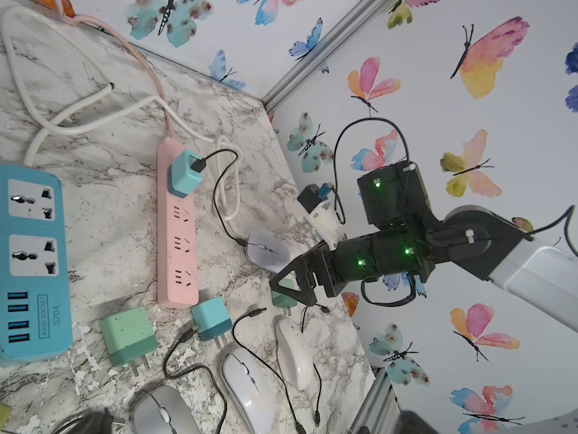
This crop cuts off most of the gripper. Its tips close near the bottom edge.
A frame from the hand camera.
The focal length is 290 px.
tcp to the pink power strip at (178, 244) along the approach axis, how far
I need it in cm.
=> 27.1 cm or so.
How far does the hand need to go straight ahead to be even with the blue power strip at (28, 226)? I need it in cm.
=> It's 17.3 cm.
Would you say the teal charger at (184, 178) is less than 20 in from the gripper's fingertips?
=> Yes
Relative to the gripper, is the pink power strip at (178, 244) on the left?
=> Yes
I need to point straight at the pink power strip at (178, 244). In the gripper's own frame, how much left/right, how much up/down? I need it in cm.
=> Go 8.6 cm to the left and 6.4 cm down.
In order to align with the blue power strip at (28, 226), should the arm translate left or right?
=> Hmm, left.
